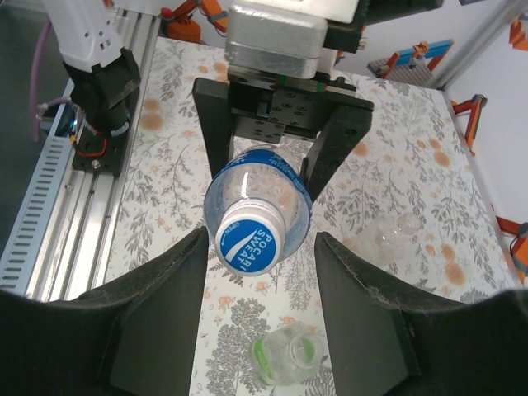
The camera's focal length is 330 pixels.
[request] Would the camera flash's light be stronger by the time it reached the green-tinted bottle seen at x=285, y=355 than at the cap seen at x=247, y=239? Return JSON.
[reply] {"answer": "no"}
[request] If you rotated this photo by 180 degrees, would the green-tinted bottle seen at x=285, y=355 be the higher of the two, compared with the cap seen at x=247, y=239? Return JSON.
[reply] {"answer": "yes"}
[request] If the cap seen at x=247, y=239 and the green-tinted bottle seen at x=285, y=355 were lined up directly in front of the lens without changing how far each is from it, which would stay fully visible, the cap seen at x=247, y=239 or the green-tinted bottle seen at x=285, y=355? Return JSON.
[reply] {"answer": "the cap"}
